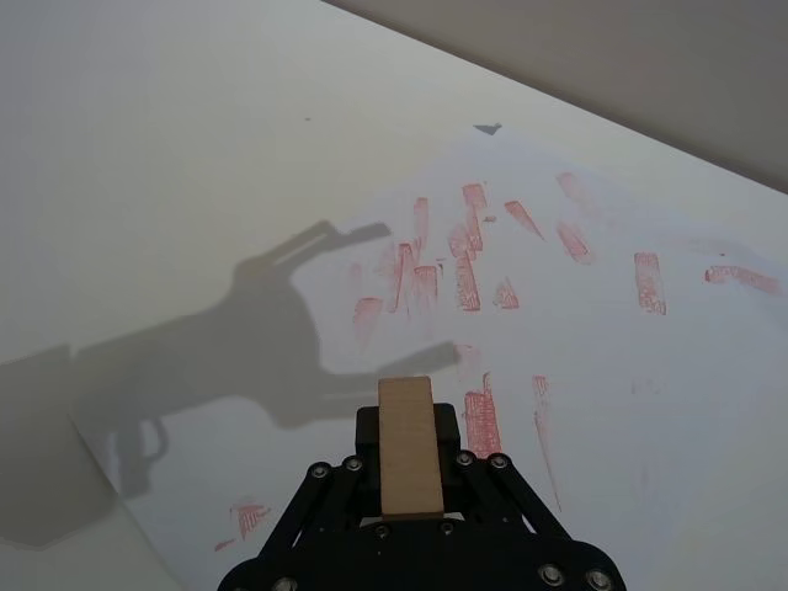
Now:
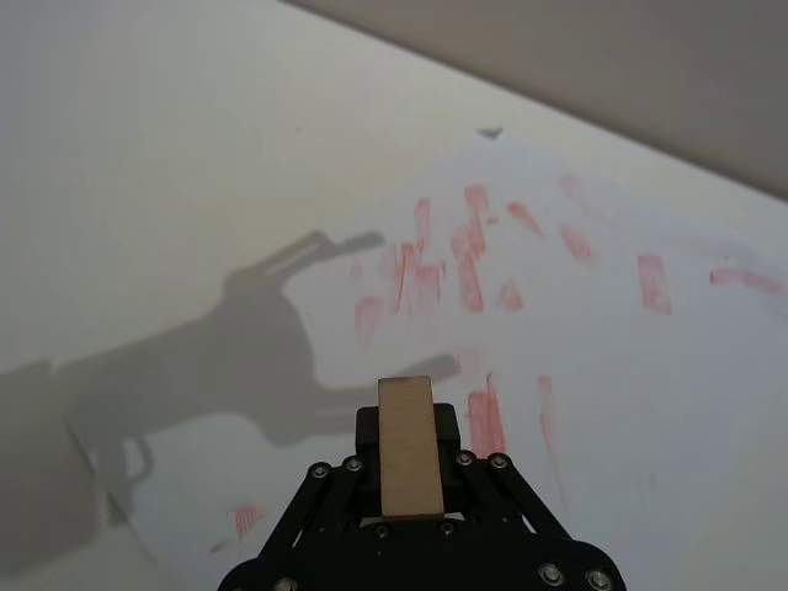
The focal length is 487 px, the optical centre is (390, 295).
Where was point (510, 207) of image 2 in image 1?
[508, 205]
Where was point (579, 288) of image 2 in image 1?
[574, 286]
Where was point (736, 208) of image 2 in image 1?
[735, 206]
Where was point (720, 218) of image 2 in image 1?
[719, 216]
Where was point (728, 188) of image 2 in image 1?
[728, 186]
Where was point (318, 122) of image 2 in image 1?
[323, 121]
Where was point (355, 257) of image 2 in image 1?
[356, 256]
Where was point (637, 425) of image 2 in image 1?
[624, 420]
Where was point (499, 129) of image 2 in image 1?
[497, 125]
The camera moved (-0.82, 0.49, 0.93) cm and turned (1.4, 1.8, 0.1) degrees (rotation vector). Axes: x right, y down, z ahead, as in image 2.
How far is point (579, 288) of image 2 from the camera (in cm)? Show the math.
Same point in image 1: (574, 286)
Lens distortion: small
With the camera's turn undone = (574, 286) rotated by (-1.4, -1.8, -0.1) degrees = (557, 298)
Disparity in x = 557 - 579 = -22 px
Pixels from centre = 557 - 390 = 167 px
Depth = (focal length * move right - pixels from centre * move ahead) / disparity = (487 * (-0.82) - 167 * 0.93) / (-22) = (-399.34 - 155.31) / (-22) = -554.65 / (-22) = 25.2 cm
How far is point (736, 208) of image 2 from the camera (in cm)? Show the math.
Same point in image 1: (735, 206)
Lens distortion: small
With the camera's turn undone = (735, 206) rotated by (-1.4, -1.8, -0.1) degrees = (711, 219)
Disparity in x = 711 - 736 = -25 px
Pixels from centre = 711 - 390 = 321 px
Depth = (focal length * move right - pixels from centre * move ahead) / disparity = (487 * (-0.82) - 321 * 0.93) / (-25) = (-399.34 - 298.53) / (-25) = -697.87 / (-25) = 27.9 cm
